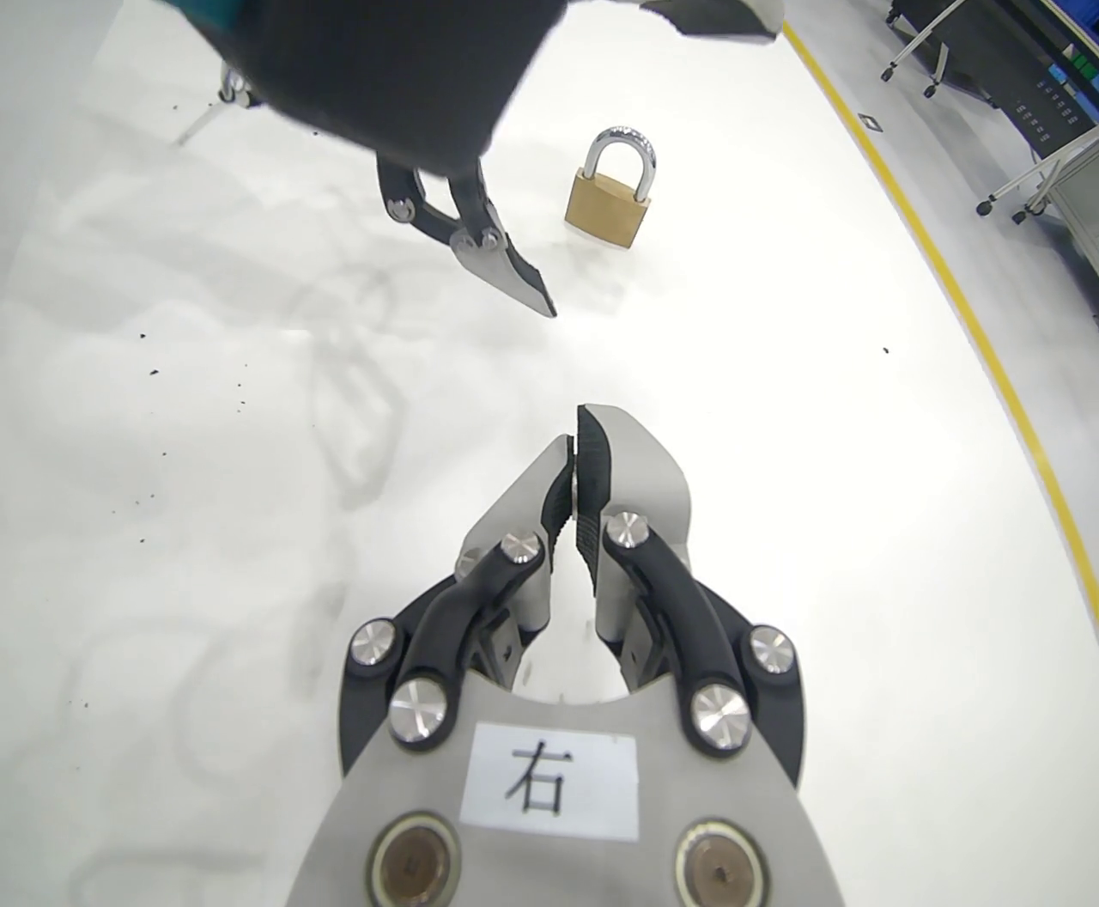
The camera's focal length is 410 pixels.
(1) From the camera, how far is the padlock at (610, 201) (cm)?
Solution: 23.0 cm from the camera.
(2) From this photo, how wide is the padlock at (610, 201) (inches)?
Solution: My estimate is 1.7 in.
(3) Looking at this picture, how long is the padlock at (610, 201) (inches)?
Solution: It measures roughly 2.4 in.
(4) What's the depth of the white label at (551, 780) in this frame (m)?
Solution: Its depth is about 0.049 m.
